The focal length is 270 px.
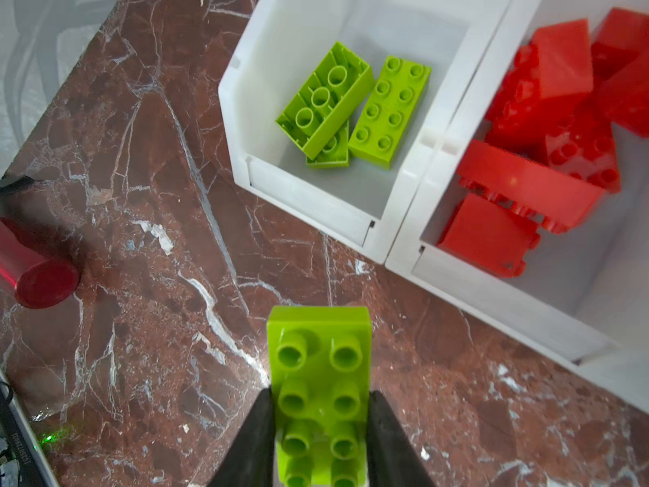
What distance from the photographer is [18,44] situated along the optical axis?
1.017 ft

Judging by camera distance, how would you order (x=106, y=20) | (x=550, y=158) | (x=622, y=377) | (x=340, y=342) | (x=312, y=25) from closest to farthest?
(x=340, y=342) < (x=622, y=377) < (x=550, y=158) < (x=312, y=25) < (x=106, y=20)

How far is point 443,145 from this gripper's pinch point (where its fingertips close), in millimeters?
110

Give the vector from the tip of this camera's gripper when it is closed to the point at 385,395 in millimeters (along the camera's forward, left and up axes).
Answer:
(99, -46, -49)

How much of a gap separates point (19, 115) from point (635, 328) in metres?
0.613

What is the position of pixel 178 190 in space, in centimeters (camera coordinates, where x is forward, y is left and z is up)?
(25.0, 13.5, 4.6)

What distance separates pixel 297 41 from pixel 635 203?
0.224 metres

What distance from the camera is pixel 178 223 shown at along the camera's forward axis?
0.247m

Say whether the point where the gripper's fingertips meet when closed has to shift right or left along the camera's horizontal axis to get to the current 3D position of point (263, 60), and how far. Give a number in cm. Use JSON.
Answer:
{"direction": "left", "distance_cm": 3.3}

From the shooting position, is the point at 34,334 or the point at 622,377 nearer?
the point at 622,377

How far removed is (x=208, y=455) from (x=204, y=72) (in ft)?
1.030

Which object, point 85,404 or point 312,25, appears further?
point 85,404

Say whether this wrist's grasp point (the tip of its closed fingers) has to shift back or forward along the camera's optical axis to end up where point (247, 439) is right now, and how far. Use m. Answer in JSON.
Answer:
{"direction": "back", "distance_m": 0.026}

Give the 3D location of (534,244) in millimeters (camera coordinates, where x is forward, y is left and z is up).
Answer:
(151, -113, 0)

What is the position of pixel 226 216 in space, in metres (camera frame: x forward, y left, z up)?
(0.236, 0.085, 0.022)

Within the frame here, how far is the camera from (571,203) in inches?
5.09

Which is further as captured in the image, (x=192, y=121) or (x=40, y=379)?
(x=40, y=379)

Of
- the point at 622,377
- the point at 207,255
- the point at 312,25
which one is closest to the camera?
the point at 622,377

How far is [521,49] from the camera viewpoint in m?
0.132

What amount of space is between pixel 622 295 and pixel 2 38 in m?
0.587

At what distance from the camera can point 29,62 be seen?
325mm

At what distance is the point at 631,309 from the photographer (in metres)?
0.135

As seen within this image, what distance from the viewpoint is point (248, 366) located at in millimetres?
219

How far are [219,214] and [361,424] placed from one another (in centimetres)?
19.8

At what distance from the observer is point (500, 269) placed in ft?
0.497

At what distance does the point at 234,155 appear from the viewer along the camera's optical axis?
182 millimetres

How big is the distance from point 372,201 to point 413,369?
114mm
